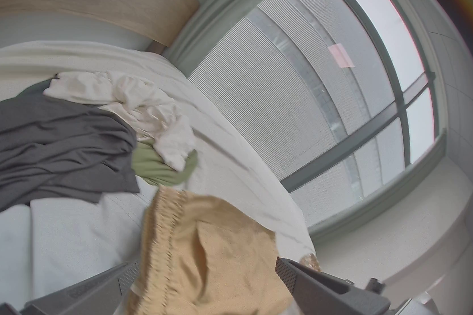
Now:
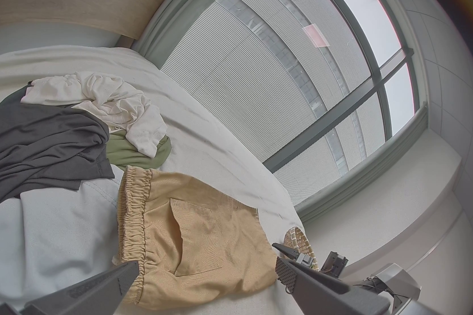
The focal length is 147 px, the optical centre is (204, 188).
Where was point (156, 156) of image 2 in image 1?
[183, 170]
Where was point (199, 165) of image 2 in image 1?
[223, 183]
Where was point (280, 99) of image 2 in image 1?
[304, 119]
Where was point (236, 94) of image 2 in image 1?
[260, 110]
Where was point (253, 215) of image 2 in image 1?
[271, 238]
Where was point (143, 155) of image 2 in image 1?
[170, 168]
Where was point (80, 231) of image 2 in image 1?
[98, 252]
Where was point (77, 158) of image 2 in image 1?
[101, 167]
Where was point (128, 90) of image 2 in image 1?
[161, 97]
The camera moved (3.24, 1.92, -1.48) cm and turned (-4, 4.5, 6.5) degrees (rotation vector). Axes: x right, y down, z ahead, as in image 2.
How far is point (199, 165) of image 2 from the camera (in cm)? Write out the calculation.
Match in image 1: (223, 183)
Lens distortion: small
Without the rotation = (223, 183) rotated by (4, -4.5, -6.5) degrees = (210, 171)
Parallax in x = 210 - 199 = 11 px
Pixels from centre = 210 - 204 = 6 px
Depth = (focal length × move right - pixels from centre × move ahead) / parallax = (147 × 3.24 - 6 × (-1.48)) / 11 = (476.28 - (-8.88)) / 11 = 485.16 / 11 = 44.1 cm
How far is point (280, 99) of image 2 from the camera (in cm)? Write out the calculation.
Match in image 1: (304, 119)
Lens distortion: too large to triangulate
Estimated depth ≈ 104.6 cm
